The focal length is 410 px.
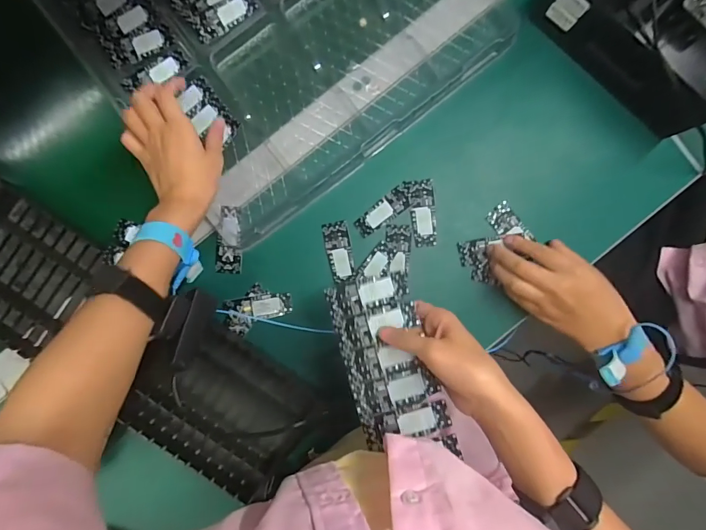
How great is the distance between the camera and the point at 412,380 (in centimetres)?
35.1

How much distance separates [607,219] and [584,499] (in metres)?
0.32

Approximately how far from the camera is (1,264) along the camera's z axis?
17.64 inches

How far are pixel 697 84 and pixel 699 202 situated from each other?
0.920ft

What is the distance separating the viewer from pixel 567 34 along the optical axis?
1.467 feet

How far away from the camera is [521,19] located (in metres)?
0.45

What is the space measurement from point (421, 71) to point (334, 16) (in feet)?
0.38

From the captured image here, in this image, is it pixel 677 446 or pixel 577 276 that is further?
pixel 677 446

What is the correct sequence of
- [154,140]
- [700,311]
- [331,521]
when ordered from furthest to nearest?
1. [700,311]
2. [154,140]
3. [331,521]

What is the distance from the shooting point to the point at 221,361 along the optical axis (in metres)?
0.45

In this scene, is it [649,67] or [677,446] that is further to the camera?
[677,446]

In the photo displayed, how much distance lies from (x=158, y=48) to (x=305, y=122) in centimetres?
17.8

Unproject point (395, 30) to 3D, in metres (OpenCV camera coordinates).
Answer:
(0.047, -0.264, 0.459)

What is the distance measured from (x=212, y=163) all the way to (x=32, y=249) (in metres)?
0.24

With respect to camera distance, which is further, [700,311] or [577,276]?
[700,311]

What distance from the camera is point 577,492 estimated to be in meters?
0.28

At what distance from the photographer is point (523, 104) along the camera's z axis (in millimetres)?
470

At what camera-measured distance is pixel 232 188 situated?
0.45m

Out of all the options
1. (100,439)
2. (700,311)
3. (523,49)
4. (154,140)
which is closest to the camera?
(100,439)

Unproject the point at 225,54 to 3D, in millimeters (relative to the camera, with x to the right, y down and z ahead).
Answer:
(-141, -231, 447)

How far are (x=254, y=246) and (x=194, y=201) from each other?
98 mm

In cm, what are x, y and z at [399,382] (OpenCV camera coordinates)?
(4.0, 10.2, 35.2)

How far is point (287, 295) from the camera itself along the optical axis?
458mm
